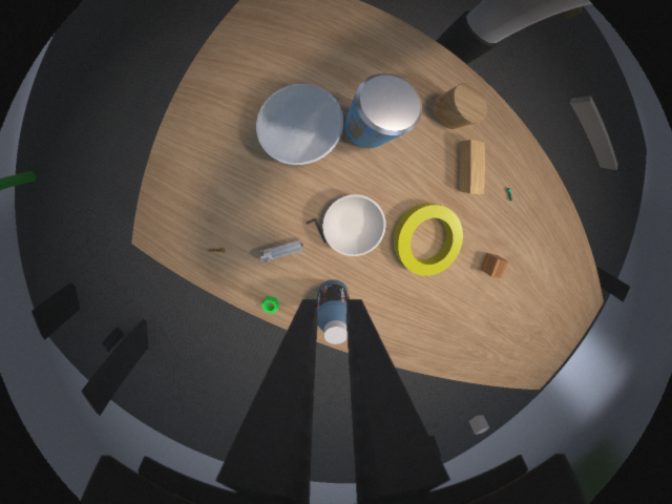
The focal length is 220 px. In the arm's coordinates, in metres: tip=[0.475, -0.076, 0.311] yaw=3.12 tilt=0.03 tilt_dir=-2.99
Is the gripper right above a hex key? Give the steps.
Hex key: at (318, 228)
Where the gripper would land: (327, 220)
Gap right in the image ~ -0.013 m
Gap up in the image ~ -0.016 m
Image right, in the arm's axes = (cos(yaw), sin(yaw)) = (cos(3.12), sin(3.12)) = (-1.000, 0.022)
Image up, in the arm's axes = (-sin(yaw), cos(yaw)) = (-0.022, -1.000)
Move = gap right * image right + gap up * image up = -0.013 * (-1.000, 0.022) + (-0.016) * (-0.022, -1.000) = (0.013, 0.016) m
Goal = tip + move = (0.475, -0.076) + (0.013, 0.016) = (0.488, -0.060) m
Length of the move = sqrt(0.013**2 + 0.016**2) = 0.021 m
Lined up (within 0.02 m)? 0.021 >= 0.02, so no
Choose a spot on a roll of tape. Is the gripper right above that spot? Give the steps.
Roll of tape: at (446, 249)
Where the gripper would land: (327, 220)
Gap right in the image ~ 0.196 m
Gap up in the image ~ -0.048 m
Image right, in the arm's axes = (cos(yaw), sin(yaw)) = (cos(3.12), sin(3.12)) = (-1.000, 0.022)
Image up, in the arm's axes = (-sin(yaw), cos(yaw)) = (-0.022, -1.000)
Move = gap right * image right + gap up * image up = 0.196 * (-1.000, 0.022) + (-0.048) * (-0.022, -1.000) = (-0.195, 0.052) m
Goal = tip + move = (0.475, -0.076) + (-0.195, 0.052) = (0.280, -0.024) m
Length of the move = sqrt((-0.195)**2 + 0.052**2) = 0.202 m
Lined up (within 0.02 m)? 0.202 >= 0.02, so no
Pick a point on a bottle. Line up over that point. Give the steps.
Bottle: at (333, 310)
Where the gripper would land: (327, 220)
Gap right in the image ~ 0.006 m
Gap up in the image ~ -0.107 m
Image right, in the arm's axes = (cos(yaw), sin(yaw)) = (cos(3.12), sin(3.12)) = (-1.000, 0.022)
Image up, in the arm's axes = (-sin(yaw), cos(yaw)) = (-0.022, -1.000)
Move = gap right * image right + gap up * image up = 0.006 * (-1.000, 0.022) + (-0.107) * (-0.022, -1.000) = (-0.004, 0.107) m
Goal = tip + move = (0.475, -0.076) + (-0.004, 0.107) = (0.471, 0.031) m
Length of the move = sqrt((-0.004)**2 + 0.107**2) = 0.107 m
Lined up to begin with (within 0.02 m)? 0.107 >= 0.02, so no
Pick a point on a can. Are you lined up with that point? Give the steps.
Can: at (382, 110)
Where the gripper would land: (327, 220)
Gap right in the image ~ 0.049 m
Gap up in the image ~ 0.124 m
Image right, in the arm's axes = (cos(yaw), sin(yaw)) = (cos(3.12), sin(3.12)) = (-1.000, 0.022)
Image up, in the arm's axes = (-sin(yaw), cos(yaw)) = (-0.022, -1.000)
Move = gap right * image right + gap up * image up = 0.049 * (-1.000, 0.022) + 0.124 * (-0.022, -1.000) = (-0.052, -0.123) m
Goal = tip + move = (0.475, -0.076) + (-0.052, -0.123) = (0.423, -0.199) m
Length of the move = sqrt((-0.052)**2 + (-0.123)**2) = 0.134 m
Lined up (within 0.02 m)? 0.134 >= 0.02, so no
